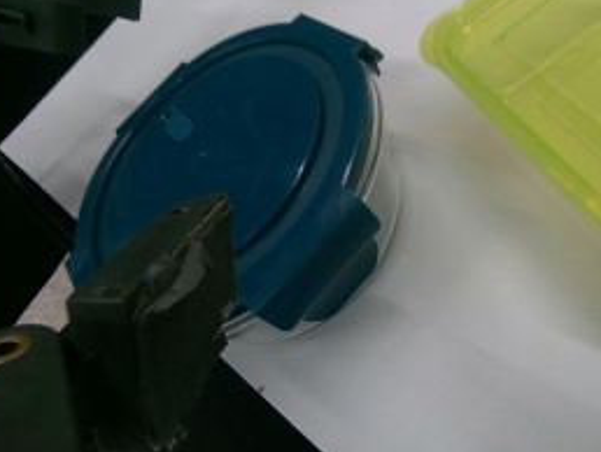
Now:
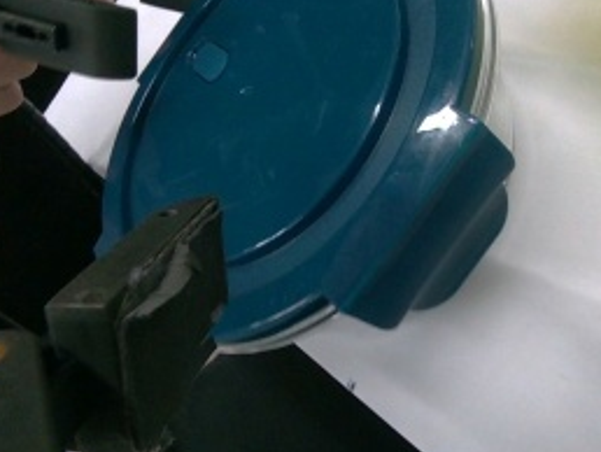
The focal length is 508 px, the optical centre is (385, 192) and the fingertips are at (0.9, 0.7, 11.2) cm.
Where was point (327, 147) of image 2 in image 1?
[259, 199]
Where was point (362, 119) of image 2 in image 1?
[287, 183]
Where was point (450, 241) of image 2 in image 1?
[332, 271]
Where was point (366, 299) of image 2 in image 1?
[273, 304]
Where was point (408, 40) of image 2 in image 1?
[324, 131]
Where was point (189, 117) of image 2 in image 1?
[155, 166]
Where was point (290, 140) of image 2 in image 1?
[233, 191]
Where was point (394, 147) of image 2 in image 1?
[308, 200]
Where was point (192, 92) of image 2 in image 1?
[161, 148]
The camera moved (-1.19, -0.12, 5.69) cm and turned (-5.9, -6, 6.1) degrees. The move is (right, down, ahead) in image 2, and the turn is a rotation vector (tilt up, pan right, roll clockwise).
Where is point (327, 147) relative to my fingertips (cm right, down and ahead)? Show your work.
Match in image 1: (259, 199)
Lens distortion: small, but there's too little parallax to triangulate reliably
Estimated depth ~ 12.8 cm
Right of the camera = (x - centre x) * depth / focal length = (327 - 385) * 12.8 / 508 = -1.5 cm
Down from the camera = (y - centre y) * depth / focal length = (147 - 192) * 12.8 / 508 = -1.1 cm
Offset = (right, down, depth) - fingertips = (-1.5, -1.1, 12.8) - (0.9, 0.7, 11.2) = (-2.4, -1.8, 1.6) cm
Between the fingers? no
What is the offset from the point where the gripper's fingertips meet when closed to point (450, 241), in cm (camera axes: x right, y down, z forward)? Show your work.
Match in image 1: (332, 271)
Lens distortion: small
Without the rotation = (332, 271) rotated by (5.9, 6, -6.1) degrees = (391, 220)
Shift in x = 391 - 450 = -59 px
Pixels from centre = 391 - 385 = 6 px
Depth = (focal length * move right - pixels from centre * move ahead) / shift = (508 * (-1.19) - 6 * 5.69) / (-59) = (-604.52 - 34.14) / (-59) = -638.66 / (-59) = 10.8 cm
Right of the camera = (x - centre x) * depth / focal length = (450 - 385) * 10.8 / 508 = 1.4 cm
Down from the camera = (y - centre y) * depth / focal length = (241 - 192) * 10.8 / 508 = 1.0 cm
Offset = (right, down, depth) - fingertips = (1.4, 1.0, 10.8) - (0.9, 0.7, 11.2) = (0.5, 0.3, -0.4) cm
Between the fingers? yes
